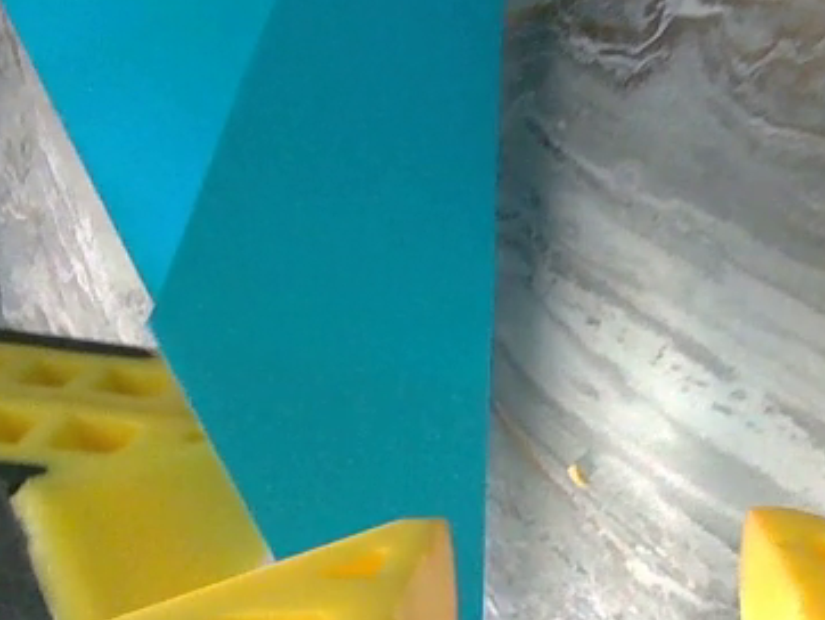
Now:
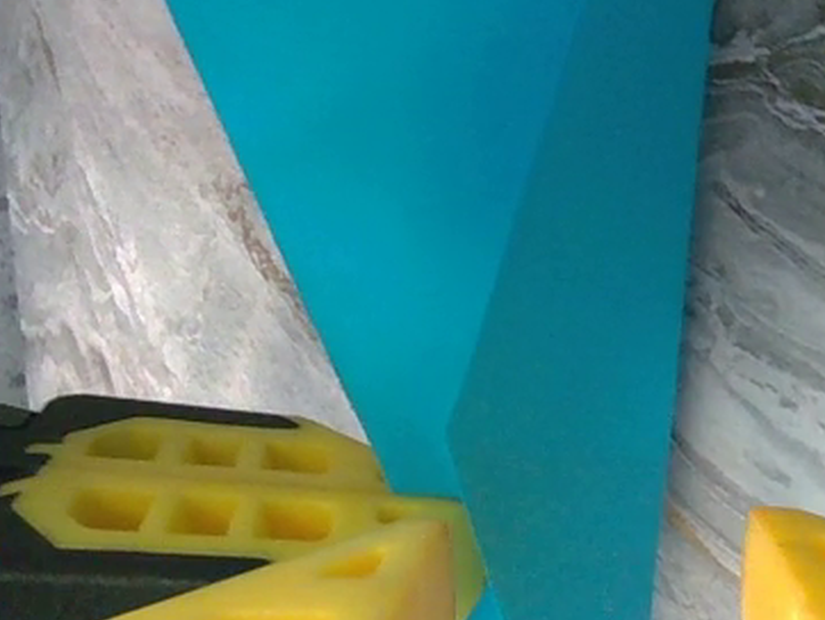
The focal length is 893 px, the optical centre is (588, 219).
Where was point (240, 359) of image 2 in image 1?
hidden
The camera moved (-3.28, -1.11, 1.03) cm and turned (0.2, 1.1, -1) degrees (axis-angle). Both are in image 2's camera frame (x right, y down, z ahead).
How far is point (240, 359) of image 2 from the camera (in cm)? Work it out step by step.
In image 1: hidden, so can't triangulate
Depth by eye ≈ 28.8 cm
